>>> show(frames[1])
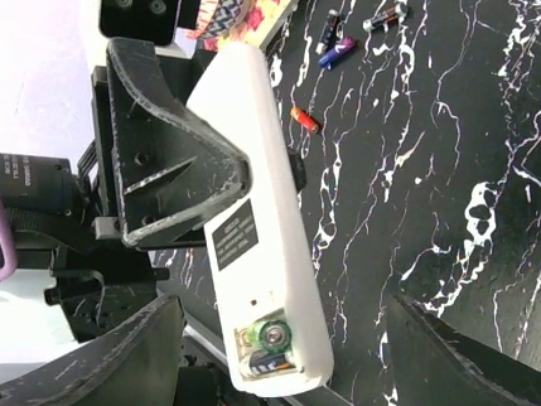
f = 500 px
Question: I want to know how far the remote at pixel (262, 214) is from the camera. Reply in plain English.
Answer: 0.172 meters or so.

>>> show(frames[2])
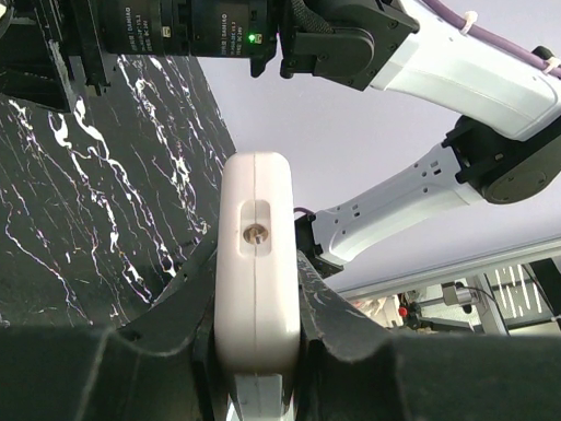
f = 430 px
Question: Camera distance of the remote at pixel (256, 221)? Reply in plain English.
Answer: Roughly 0.091 meters from the viewpoint.

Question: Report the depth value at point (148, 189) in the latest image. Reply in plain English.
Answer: It's about 0.469 meters away.

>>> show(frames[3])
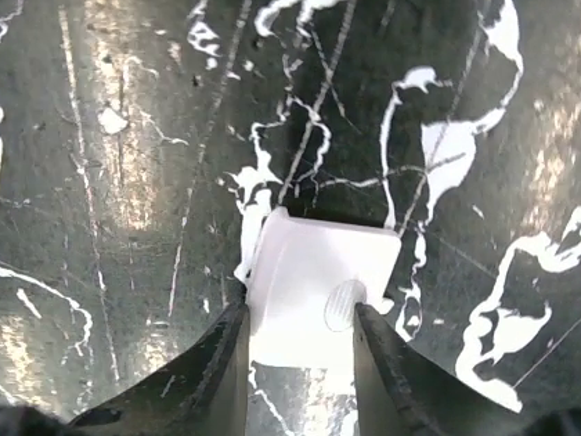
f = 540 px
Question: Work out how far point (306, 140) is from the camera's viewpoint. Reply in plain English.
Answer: Somewhere near 0.131 meters.

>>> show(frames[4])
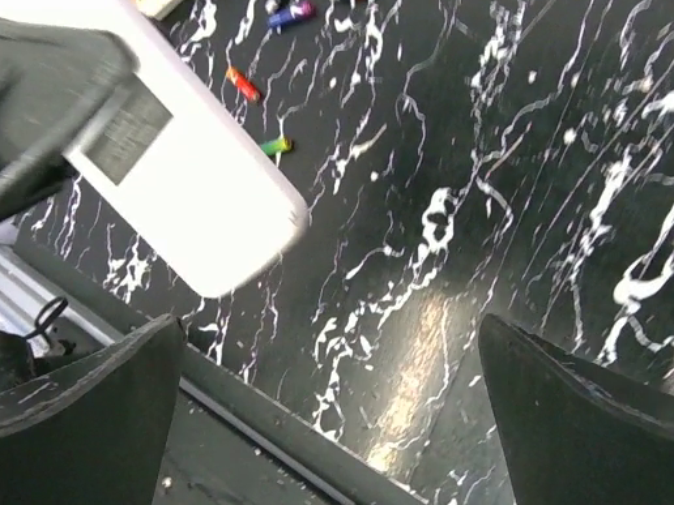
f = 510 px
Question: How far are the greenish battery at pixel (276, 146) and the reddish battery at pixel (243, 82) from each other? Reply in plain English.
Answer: About 0.075 meters, straight-line.

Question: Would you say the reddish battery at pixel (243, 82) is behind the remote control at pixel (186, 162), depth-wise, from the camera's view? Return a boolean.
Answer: True

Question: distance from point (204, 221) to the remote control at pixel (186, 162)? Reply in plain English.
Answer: The distance is about 0.020 meters.

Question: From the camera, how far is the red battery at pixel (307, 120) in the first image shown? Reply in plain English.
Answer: Close to 0.506 meters.

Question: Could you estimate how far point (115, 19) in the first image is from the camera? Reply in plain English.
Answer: It's 0.268 meters away.

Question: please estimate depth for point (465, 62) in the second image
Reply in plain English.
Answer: 0.314 meters from the camera.

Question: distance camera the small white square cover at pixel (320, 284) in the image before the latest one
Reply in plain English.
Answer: That's 0.149 meters.

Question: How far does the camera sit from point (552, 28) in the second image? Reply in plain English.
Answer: 0.718 meters.

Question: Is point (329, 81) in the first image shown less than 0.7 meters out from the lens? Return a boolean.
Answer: True

